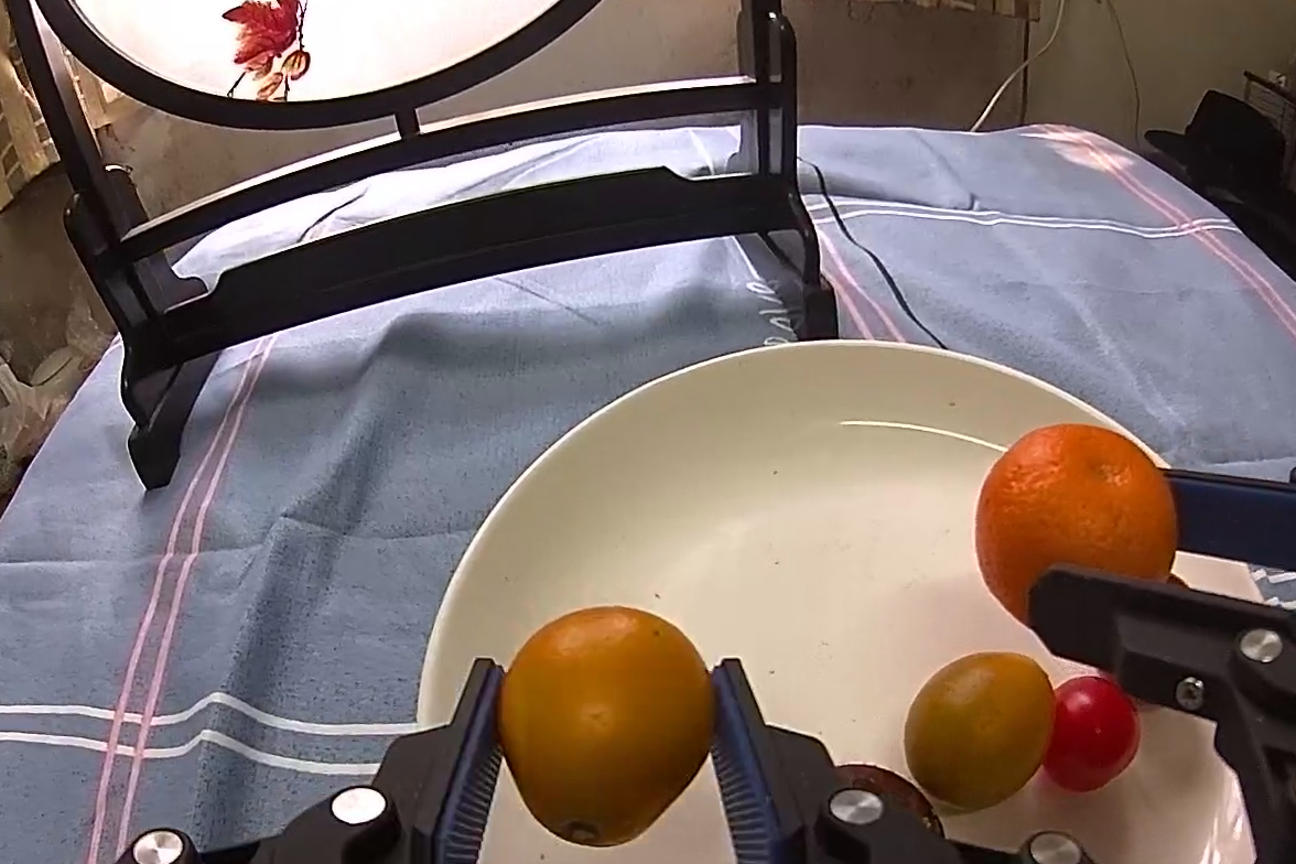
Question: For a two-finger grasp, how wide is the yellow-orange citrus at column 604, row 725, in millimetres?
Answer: Around 38 millimetres across.

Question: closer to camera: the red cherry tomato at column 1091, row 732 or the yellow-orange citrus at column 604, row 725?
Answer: It's the yellow-orange citrus.

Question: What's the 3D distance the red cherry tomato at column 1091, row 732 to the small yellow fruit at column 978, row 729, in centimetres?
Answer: Looks like 3.7 centimetres.

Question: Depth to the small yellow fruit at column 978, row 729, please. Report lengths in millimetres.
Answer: 133 millimetres from the camera.

